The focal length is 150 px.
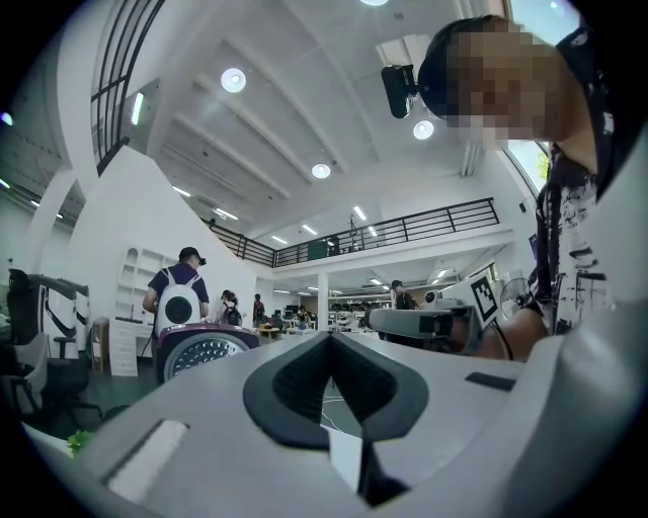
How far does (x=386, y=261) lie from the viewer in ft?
13.167

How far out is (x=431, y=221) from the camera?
12.522 ft

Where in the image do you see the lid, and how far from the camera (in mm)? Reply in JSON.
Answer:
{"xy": [201, 348], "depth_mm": 263}

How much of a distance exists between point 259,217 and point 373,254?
687.8 centimetres

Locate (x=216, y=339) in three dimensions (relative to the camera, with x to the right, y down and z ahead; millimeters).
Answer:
(-260, 195, 292)

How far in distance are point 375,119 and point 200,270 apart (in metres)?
5.955

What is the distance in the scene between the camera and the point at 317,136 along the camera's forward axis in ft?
14.282

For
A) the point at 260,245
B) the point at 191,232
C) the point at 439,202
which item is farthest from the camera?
the point at 260,245

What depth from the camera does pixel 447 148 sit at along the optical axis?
3.855 m

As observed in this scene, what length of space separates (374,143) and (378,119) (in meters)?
0.823

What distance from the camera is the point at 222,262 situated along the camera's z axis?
311.5 cm

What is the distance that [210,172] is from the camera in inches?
194.38

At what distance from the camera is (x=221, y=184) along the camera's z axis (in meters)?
5.681

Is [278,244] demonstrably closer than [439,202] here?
No

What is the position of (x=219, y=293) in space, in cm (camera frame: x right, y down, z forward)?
(-233.6, 80.5, 291.6)

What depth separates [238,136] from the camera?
13.149 feet

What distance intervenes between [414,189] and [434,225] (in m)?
1.523

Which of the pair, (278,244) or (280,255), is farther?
(278,244)
